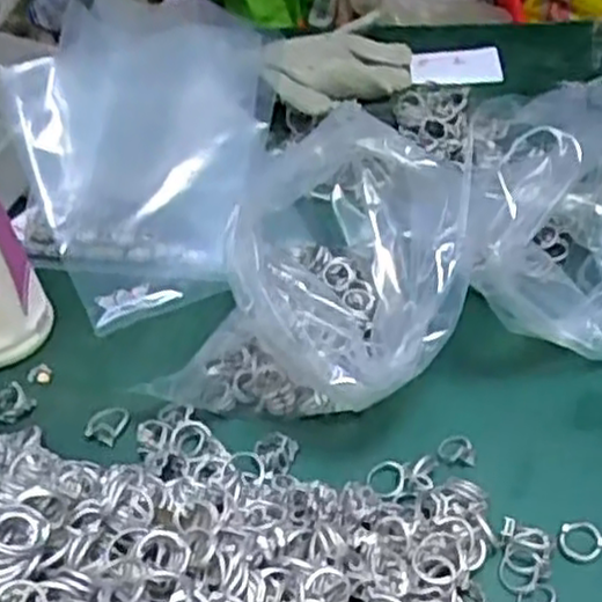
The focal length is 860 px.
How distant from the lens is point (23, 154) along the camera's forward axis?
60.6 centimetres

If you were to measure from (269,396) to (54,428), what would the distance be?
0.117m

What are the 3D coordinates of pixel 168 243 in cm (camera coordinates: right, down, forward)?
(-8.4, -3.5, 58.5)

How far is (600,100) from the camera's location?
459 millimetres

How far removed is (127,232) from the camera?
59.0 cm

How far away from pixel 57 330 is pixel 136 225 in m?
0.090

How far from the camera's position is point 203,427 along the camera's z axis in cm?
46.7

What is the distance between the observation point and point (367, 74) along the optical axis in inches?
27.36

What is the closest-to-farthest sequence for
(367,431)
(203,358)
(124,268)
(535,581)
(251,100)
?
(535,581) → (367,431) → (203,358) → (124,268) → (251,100)

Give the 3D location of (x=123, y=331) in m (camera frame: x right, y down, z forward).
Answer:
(-0.105, 0.020, 0.543)

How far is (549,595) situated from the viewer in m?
0.373

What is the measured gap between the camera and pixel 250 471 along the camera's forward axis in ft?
1.459

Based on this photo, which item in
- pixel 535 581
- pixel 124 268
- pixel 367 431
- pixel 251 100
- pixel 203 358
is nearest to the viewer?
pixel 535 581

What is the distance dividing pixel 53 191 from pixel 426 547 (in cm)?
36.1

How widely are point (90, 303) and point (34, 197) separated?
97mm

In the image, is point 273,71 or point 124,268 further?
point 273,71

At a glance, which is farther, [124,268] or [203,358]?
[124,268]

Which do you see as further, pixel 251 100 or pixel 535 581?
pixel 251 100

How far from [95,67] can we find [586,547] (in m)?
0.459

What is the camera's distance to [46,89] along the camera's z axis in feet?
2.025

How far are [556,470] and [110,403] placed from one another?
0.812ft

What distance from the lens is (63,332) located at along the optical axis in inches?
21.52

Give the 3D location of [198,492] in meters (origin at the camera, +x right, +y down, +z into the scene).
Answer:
(-0.045, 0.085, 0.384)
